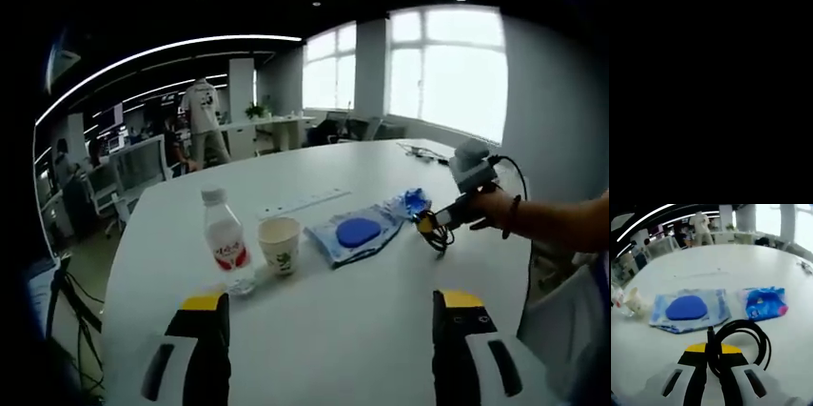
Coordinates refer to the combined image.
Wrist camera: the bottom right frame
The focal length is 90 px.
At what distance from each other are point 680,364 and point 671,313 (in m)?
0.17

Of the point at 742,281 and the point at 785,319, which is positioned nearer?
the point at 785,319

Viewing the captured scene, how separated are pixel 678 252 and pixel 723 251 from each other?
1.425 ft

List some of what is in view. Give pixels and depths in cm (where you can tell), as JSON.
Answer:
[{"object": "coiled black cable", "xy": [741, 334]}, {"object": "light-blue packet", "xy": [688, 309], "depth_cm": 21.3}]

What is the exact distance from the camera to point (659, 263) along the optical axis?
22.33 inches

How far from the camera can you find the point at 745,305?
18.7 cm

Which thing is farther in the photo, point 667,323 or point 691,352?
point 667,323

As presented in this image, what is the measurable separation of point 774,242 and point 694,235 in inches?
85.79

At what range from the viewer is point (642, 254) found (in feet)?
6.53

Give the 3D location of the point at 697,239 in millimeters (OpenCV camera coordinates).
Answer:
(-391, -1777, 1931)

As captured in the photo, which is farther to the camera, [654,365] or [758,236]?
[758,236]

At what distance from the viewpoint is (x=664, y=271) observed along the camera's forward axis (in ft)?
1.40

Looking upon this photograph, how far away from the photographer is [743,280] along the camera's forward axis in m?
0.29

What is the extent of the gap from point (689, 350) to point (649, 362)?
0.15 meters

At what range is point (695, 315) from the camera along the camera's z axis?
20.2cm

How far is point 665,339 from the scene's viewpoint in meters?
0.18

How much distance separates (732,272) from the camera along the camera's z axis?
1.070 feet

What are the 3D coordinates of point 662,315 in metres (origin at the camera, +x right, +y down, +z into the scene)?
(-0.132, 0.028, 0.215)
